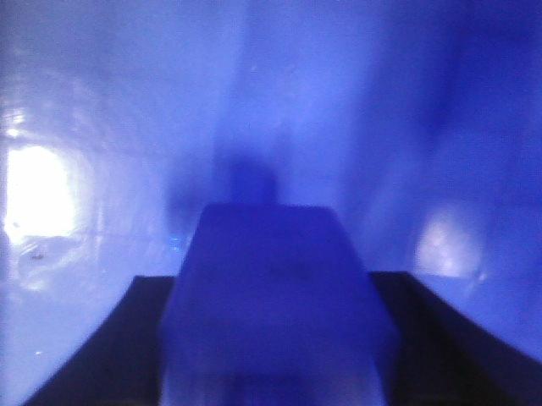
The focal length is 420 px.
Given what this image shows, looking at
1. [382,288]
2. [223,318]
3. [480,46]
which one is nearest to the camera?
[223,318]

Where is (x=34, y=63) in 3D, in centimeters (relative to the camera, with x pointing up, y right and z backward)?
(4.3, -8.0, -14.2)

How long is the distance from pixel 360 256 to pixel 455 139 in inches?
2.41

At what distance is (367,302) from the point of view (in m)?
0.08

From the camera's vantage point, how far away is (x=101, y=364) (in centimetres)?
7.7

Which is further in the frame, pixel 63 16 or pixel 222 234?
pixel 63 16

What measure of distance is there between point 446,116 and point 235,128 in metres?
0.08

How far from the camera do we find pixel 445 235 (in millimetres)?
181

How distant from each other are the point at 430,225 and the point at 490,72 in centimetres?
6.5

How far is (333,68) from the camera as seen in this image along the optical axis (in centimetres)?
15.9

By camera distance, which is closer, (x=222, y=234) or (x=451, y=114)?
(x=222, y=234)

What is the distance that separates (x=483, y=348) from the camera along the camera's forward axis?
7.7 cm

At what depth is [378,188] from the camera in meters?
0.17

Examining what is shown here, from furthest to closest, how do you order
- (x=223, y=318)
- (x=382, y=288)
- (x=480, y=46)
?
1. (x=480, y=46)
2. (x=382, y=288)
3. (x=223, y=318)

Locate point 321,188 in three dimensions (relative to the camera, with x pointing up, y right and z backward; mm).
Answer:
(0, 20, -170)

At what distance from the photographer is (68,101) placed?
14.8cm

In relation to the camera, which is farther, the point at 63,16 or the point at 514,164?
the point at 514,164

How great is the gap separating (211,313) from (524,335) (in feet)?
0.60

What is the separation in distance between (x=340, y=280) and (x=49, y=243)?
12.4cm

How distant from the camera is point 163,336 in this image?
0.247 feet

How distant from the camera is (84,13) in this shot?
0.464 feet

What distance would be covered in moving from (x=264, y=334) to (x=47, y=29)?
5.00 inches

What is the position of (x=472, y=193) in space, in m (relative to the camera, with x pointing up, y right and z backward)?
(-0.002, 0.084, -0.177)
